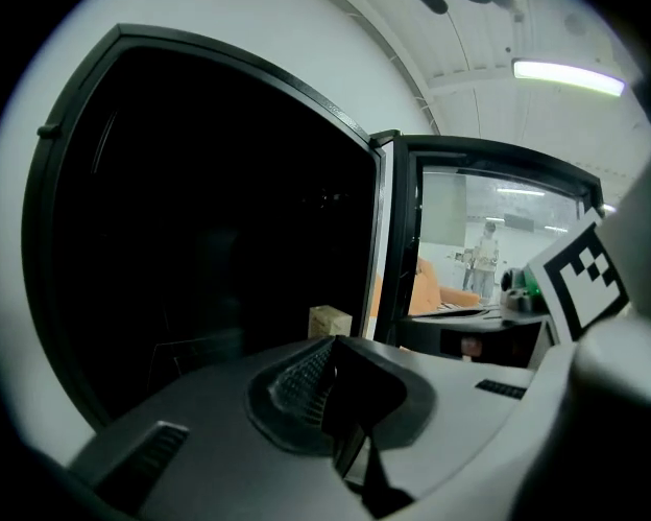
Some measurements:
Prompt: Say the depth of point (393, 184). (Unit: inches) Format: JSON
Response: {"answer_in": 7.5}

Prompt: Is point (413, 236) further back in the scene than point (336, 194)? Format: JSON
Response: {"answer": false}

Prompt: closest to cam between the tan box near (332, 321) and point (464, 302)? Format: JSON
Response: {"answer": "tan box near (332, 321)"}

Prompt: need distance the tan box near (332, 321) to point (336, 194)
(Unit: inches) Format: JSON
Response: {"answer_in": 7.3}

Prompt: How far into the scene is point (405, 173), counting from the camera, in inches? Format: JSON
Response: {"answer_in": 7.1}

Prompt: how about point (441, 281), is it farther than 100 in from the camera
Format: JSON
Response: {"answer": false}

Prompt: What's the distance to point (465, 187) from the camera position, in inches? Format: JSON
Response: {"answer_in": 6.6}

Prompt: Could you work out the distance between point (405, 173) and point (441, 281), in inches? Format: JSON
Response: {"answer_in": 85.4}

